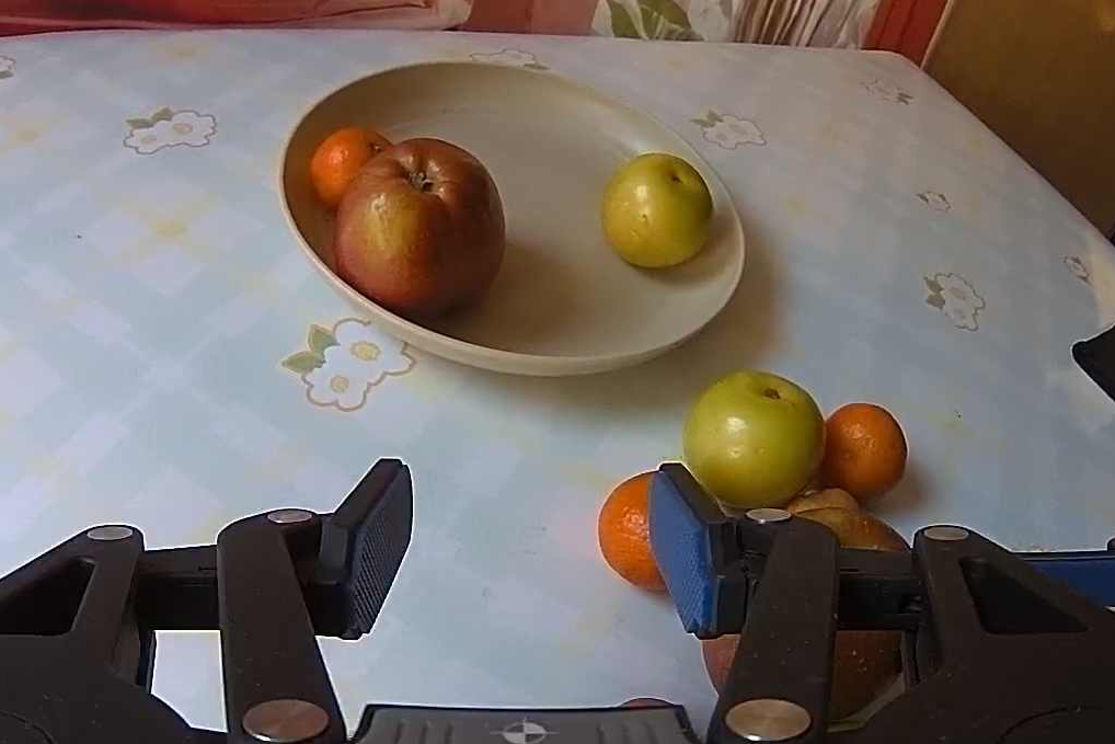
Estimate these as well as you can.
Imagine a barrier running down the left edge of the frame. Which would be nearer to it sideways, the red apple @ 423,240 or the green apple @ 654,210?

the red apple

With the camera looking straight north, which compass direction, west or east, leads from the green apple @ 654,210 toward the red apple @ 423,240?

west

